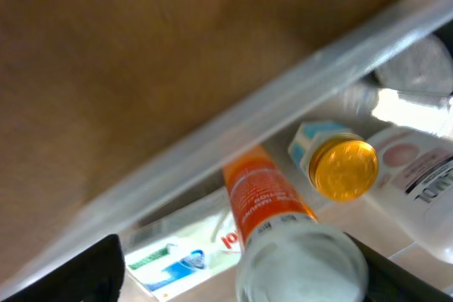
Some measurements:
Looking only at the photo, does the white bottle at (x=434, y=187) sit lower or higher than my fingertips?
higher
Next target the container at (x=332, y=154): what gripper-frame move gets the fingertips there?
right by 5.8 centimeters, up by 0.4 centimeters, forward by 6.5 centimeters
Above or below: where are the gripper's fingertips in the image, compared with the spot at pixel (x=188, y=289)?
above
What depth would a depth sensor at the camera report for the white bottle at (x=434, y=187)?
14.1 centimeters
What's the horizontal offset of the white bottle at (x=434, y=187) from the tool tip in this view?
right by 10.8 centimeters
